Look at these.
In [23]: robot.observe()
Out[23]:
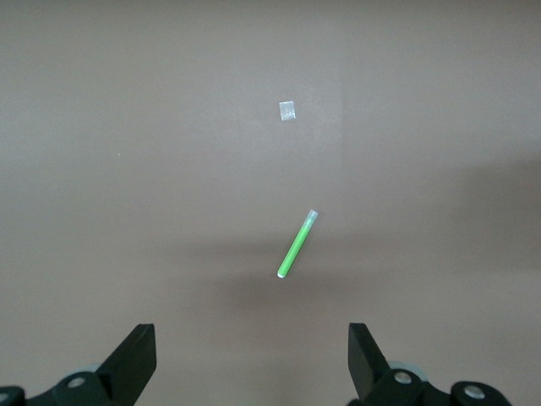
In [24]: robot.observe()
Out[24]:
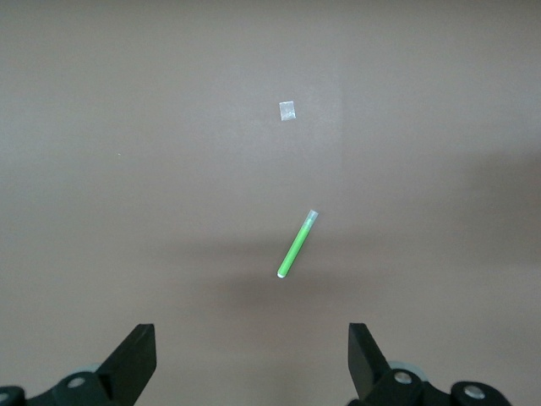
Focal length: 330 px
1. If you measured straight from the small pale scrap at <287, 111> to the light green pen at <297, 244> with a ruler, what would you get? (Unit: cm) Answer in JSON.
{"value_cm": 22.6}
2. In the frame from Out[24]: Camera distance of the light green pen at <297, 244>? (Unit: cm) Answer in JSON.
{"value_cm": 56.5}
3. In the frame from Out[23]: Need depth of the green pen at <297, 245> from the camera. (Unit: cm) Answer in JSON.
{"value_cm": 56.5}
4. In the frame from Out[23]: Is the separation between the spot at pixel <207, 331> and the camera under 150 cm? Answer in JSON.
{"value": true}
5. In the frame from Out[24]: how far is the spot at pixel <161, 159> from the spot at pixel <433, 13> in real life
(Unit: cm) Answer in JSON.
{"value_cm": 51.0}
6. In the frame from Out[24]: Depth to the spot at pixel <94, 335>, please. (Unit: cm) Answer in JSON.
{"value_cm": 61.5}
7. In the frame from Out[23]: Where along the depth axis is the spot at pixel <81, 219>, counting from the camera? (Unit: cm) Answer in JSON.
{"value_cm": 58.9}
